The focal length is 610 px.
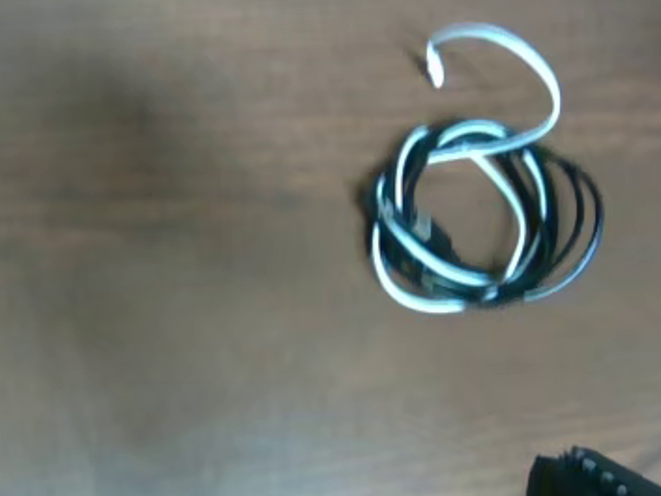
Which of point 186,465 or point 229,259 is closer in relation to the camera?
point 186,465

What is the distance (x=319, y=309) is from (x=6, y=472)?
18.2cm

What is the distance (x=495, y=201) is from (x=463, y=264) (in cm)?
6.5

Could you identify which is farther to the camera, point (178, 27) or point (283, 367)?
point (178, 27)

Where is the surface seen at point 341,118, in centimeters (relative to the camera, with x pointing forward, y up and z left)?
(38.1, 7.9, -0.5)

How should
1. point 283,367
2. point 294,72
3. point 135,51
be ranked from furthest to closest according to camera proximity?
point 294,72, point 135,51, point 283,367

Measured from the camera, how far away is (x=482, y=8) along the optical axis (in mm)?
434

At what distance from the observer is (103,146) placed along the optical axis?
1.109 feet

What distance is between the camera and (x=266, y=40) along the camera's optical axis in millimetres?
385

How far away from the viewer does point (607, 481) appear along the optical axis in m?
0.085

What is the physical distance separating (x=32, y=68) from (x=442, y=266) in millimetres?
261

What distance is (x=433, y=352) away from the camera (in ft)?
1.160

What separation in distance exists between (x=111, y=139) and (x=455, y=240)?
212 millimetres

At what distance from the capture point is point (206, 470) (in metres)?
0.304

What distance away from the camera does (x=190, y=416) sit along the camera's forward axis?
12.16 inches

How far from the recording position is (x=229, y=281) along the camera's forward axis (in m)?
0.334

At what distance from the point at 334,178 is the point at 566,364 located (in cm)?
17.5

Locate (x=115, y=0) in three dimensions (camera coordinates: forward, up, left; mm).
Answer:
(366, 152, 133)

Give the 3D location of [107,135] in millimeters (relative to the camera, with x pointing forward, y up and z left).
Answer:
(340, 65, 129)

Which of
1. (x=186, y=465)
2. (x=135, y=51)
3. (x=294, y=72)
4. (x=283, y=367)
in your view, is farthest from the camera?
(x=294, y=72)

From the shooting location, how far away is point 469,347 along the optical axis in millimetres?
360

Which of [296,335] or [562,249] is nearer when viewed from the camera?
[296,335]

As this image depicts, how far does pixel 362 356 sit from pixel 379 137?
0.446ft
